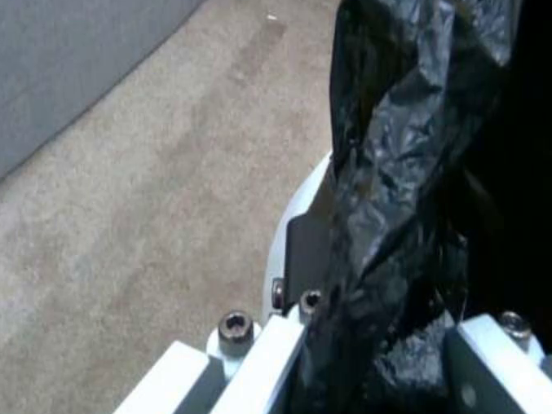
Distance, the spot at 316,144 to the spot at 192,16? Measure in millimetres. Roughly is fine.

347 mm

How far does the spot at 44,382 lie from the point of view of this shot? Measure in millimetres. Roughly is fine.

410 mm

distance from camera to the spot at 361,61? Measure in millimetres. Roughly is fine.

113 mm

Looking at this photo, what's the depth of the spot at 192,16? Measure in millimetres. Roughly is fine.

816 mm

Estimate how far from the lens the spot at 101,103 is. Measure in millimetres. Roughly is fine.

639 mm

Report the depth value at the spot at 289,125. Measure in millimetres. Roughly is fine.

678 mm

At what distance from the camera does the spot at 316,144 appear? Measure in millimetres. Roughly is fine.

663 mm

